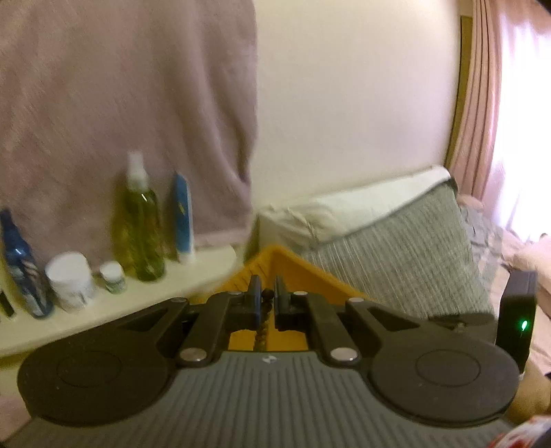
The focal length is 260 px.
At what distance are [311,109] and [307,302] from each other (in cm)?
50.6

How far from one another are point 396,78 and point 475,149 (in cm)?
141.2

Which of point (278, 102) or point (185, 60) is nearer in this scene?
point (185, 60)

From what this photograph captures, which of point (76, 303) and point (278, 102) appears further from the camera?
point (278, 102)

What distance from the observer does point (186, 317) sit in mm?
84

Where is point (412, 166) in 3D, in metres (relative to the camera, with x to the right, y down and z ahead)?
(0.691, -0.254, 1.093)

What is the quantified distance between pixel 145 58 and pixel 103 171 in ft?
0.477

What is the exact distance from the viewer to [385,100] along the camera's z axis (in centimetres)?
71.0

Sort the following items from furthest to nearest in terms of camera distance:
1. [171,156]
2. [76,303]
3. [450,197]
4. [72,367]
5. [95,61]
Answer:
1. [450,197]
2. [171,156]
3. [76,303]
4. [95,61]
5. [72,367]

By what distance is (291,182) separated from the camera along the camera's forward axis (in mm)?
562

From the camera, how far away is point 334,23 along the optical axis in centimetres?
44.6

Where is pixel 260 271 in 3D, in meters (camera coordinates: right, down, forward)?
(-0.013, 0.077, 0.378)

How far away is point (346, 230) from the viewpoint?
1.576ft

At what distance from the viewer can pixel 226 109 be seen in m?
0.339

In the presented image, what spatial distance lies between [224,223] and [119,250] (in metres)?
0.176

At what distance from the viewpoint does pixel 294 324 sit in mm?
96

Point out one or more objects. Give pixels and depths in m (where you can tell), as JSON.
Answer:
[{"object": "brown beaded necklace", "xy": [261, 327]}, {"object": "yellow tray", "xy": [275, 256], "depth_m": 0.380}]

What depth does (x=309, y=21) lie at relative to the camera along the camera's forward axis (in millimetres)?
406
